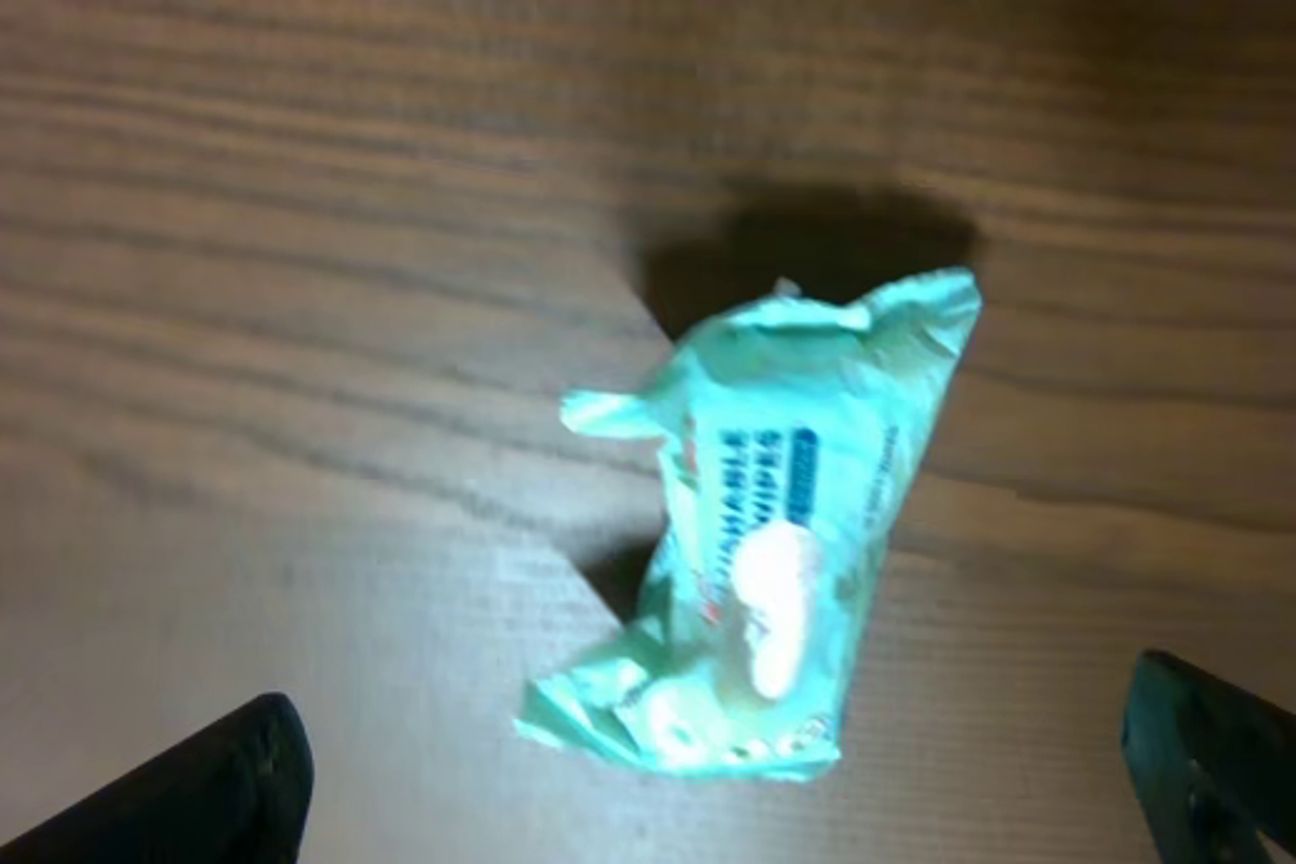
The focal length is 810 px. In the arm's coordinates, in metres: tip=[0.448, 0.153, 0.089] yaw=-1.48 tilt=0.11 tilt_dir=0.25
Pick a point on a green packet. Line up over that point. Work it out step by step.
Green packet: at (787, 403)
Going straight down, the gripper lands at: (696, 537)
Gap right in the picture ~ 0.014 m
Gap up in the picture ~ 0.027 m
Picture right, in the arm's axes = (cos(yaw), sin(yaw)) = (cos(-1.48), sin(-1.48)) = (0.091, -0.996)
Picture up, in the arm's axes = (-sin(yaw), cos(yaw)) = (0.996, 0.091)
Move = gap right * picture right + gap up * picture up = 0.014 * (0.091, -0.996) + 0.027 * (0.996, 0.091) = (0.028, -0.011) m
Goal = tip + move = (0.448, 0.153) + (0.028, -0.011) = (0.476, 0.142) m
Length of the move = sqrt(0.028**2 + (-0.011)**2) = 0.030 m
Lined up to begin with (within 0.02 m)? 0.030 >= 0.02, so no
